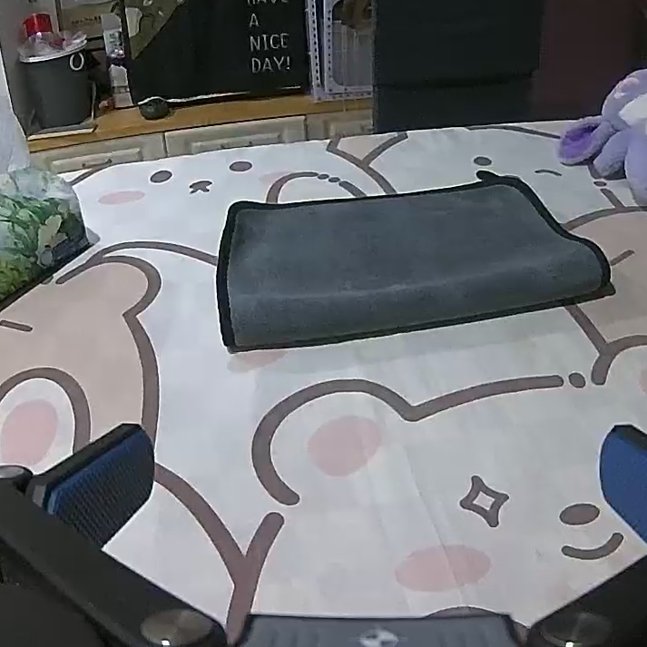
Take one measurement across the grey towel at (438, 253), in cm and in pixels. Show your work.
True span: about 30.0 cm
Opposite edges: (216, 281), (578, 236)
Span in pixels = sqrt((578 - 216)^2 + (281 - 236)^2) = 365 px
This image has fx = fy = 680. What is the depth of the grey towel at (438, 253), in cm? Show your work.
Depth = focal length * true span / span in pixels = 680 * 30.0 / 365 = 55.9 cm
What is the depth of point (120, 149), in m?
2.15
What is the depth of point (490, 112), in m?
1.46
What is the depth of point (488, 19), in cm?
132.8
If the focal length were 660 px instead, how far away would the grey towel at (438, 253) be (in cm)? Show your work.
Depth = focal length * true span / span in pixels = 660 * 30.0 / 365 = 54.2 cm
